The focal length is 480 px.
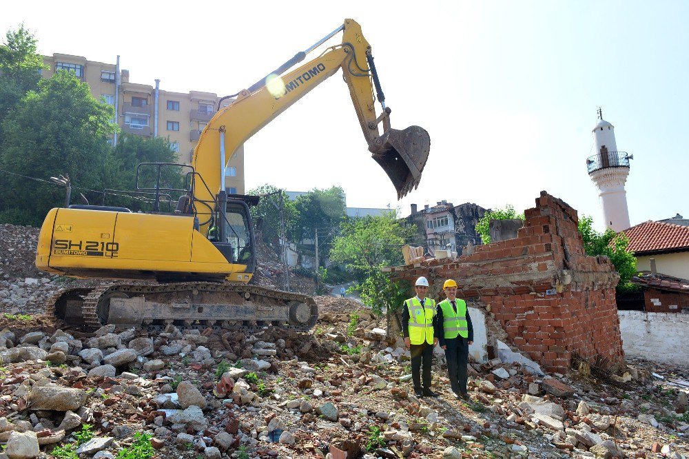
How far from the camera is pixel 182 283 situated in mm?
7488

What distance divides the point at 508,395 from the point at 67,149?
73.4 ft

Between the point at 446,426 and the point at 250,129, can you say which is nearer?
the point at 446,426

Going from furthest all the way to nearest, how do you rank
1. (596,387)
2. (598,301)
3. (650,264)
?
(650,264), (598,301), (596,387)

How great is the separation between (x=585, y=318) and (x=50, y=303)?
28.1 ft

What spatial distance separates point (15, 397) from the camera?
13.0 feet

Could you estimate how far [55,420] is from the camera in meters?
3.86

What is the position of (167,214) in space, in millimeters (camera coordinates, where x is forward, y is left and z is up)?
(7594, 2791, 233)

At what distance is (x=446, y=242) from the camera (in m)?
44.4

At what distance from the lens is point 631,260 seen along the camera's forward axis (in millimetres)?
19375

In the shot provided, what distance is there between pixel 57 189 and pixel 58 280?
6.55 m

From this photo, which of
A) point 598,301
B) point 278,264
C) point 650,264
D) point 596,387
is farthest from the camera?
point 278,264

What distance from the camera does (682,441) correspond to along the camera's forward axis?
5.33 metres

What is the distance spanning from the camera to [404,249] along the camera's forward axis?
10656 millimetres

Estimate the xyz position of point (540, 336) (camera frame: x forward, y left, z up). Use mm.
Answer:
(6875, -2791, -1526)

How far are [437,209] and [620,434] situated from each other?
40796 millimetres

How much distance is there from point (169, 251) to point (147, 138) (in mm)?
32060

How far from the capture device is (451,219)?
44500 millimetres

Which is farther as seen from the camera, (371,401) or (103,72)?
(103,72)

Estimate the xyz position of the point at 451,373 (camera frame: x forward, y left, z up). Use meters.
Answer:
(5.94, -1.32, -1.77)

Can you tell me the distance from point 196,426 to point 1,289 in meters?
14.2

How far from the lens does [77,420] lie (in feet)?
12.3

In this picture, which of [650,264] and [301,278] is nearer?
[650,264]
